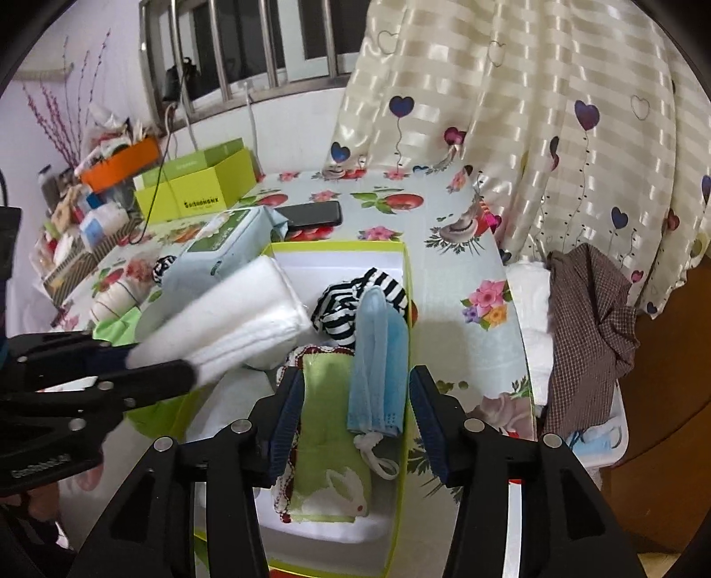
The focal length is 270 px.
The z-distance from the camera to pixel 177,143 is 56.0 centimeters.
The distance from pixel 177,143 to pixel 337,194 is 54.9 centimeters.
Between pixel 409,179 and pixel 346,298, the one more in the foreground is pixel 346,298.
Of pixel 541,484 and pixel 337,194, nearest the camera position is pixel 541,484.
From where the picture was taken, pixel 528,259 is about 55.6 centimeters away.
